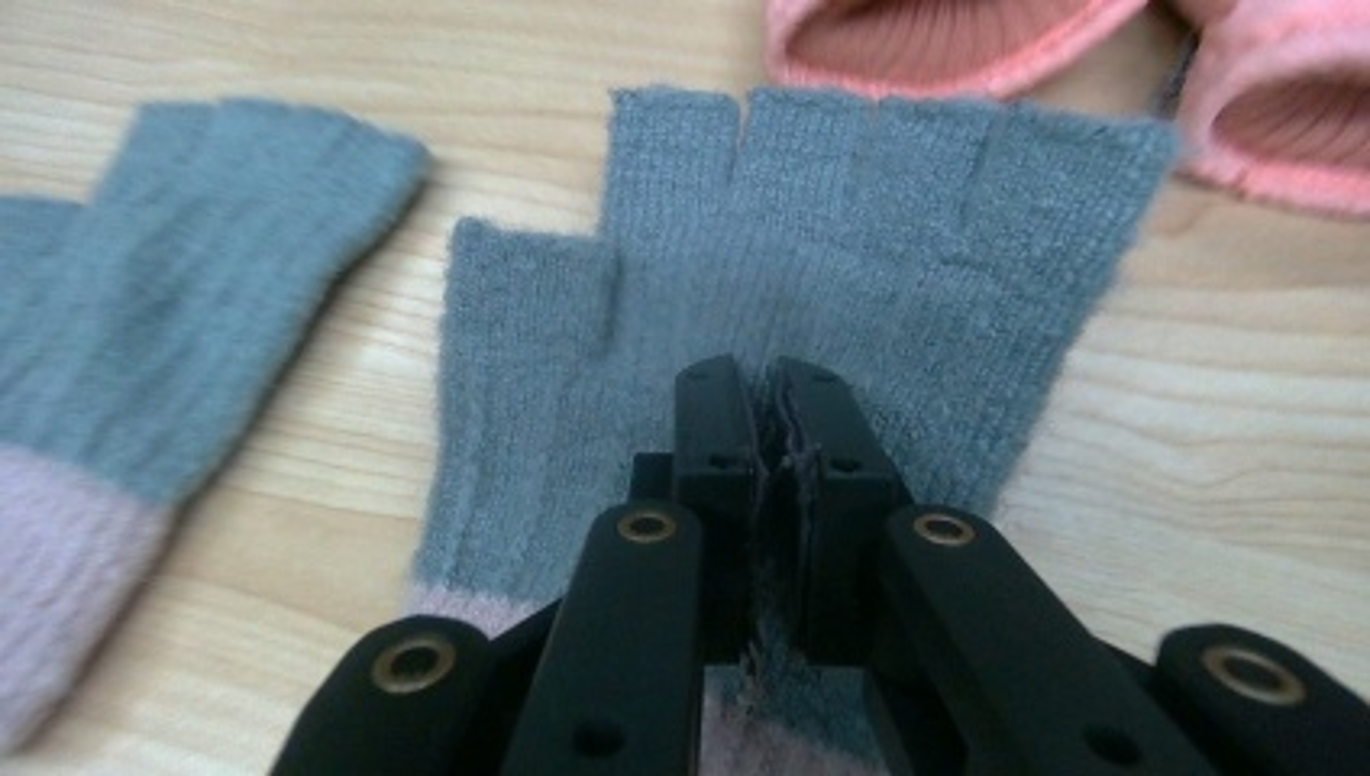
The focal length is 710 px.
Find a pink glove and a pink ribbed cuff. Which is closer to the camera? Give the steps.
Pink glove: pixel (874, 46), depth ~ 16.7 cm
Pink ribbed cuff: pixel (82, 535), depth ~ 13.6 cm
Depths: 13.6 < 16.7
Closer to the camera: pink ribbed cuff
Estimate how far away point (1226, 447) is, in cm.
14.2
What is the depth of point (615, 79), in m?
0.20
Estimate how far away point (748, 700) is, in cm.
8.5
